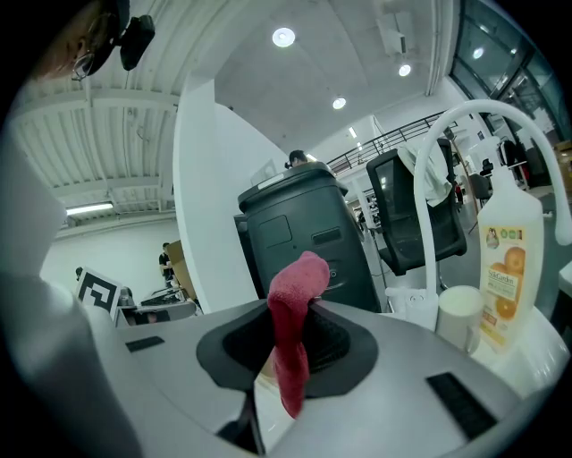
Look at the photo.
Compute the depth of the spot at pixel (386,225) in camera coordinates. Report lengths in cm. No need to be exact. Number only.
65
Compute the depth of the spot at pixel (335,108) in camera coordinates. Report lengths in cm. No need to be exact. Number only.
353
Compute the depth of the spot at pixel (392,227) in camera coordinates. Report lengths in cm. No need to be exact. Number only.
63
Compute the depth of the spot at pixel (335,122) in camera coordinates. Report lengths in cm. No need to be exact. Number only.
403
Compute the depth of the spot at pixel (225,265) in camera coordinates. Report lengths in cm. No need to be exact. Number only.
58
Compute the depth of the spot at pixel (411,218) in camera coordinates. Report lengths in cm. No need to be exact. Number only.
57
